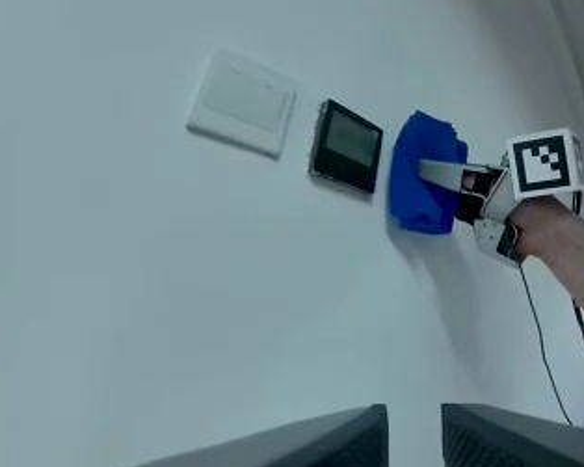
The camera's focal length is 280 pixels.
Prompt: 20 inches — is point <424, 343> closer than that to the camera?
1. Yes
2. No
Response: 1

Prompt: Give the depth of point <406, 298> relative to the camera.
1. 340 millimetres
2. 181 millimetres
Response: 1

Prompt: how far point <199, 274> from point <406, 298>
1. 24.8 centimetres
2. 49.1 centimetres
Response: 1

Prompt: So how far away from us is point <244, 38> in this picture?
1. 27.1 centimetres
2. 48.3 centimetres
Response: 1

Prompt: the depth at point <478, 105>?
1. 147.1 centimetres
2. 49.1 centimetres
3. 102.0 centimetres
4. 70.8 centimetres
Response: 2

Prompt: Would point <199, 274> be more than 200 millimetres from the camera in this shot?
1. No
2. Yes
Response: 2

